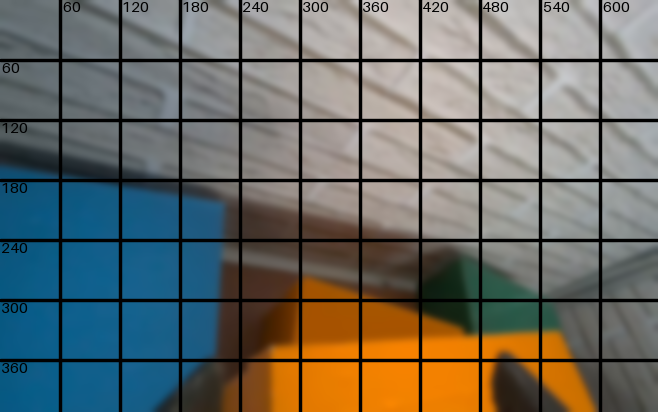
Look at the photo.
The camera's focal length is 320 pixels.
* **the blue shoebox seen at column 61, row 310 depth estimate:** 10.2 in
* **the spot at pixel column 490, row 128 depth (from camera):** 12.9 in
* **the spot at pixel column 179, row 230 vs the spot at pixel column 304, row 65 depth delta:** 2.1 in
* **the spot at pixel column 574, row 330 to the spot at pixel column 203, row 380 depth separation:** 24.6 in
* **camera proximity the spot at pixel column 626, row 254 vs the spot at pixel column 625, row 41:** the spot at pixel column 625, row 41
